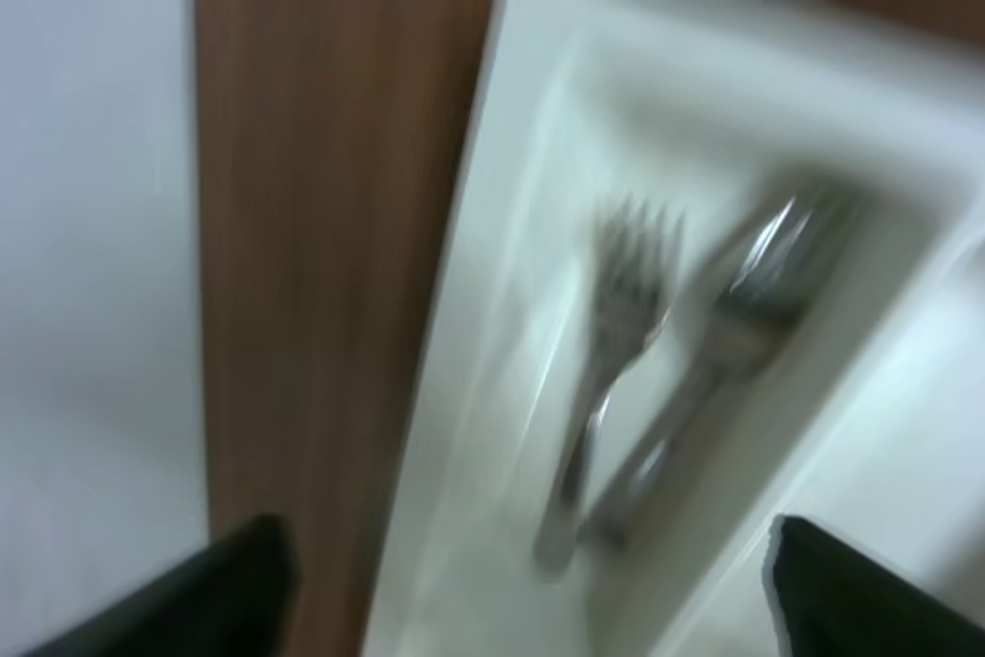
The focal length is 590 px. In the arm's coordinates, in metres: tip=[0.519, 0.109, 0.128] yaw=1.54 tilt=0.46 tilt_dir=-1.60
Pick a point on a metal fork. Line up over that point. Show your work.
Metal fork: pixel (635, 245)
Going straight down, the gripper lands at: (695, 287)
Offset right in the picture ≈ -0.021 m
Offset up in the picture ≈ 0.012 m
Picture right, in the arm's axes = (cos(yaw), sin(yaw)) = (cos(1.54), sin(1.54)) = (0.031, 1.000)
Picture up, in the arm's axes = (-sin(yaw), cos(yaw)) = (-1.000, 0.031)
Move = offset right × picture right + offset up × picture up = -0.021 × (0.031, 1.000) + 0.012 × (-1.000, 0.031) = (-0.013, -0.021) m
New position = tip + move = (0.519, 0.109) + (-0.013, -0.021) = (0.506, 0.088) m
Length of the move = √((-0.013)² + (-0.021)²) = 0.025 m
Lined up already (within 0.02 m)? 0.025 ≥ 0.02, so no
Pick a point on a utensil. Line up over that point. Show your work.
Utensil: pixel (794, 236)
Going straight down, the gripper lands at: (695, 287)
Offset right in the picture ≈ 0.027 m
Offset up in the picture ≈ 0.021 m
Picture right, in the arm's axes = (cos(yaw), sin(yaw)) = (cos(1.54), sin(1.54)) = (0.031, 1.000)
Picture up, in the arm's axes = (-sin(yaw), cos(yaw)) = (-1.000, 0.031)
Move = offset right × picture right + offset up × picture up = 0.027 × (0.031, 1.000) + 0.021 × (-1.000, 0.031) = (-0.020, 0.028) m
New position = tip + move = (0.519, 0.109) + (-0.020, 0.028) = (0.499, 0.137) m
Length of the move = √((-0.020)² + 0.028²) = 0.034 m
Lined up already (within 0.02 m)? 0.034 ≥ 0.02, so no
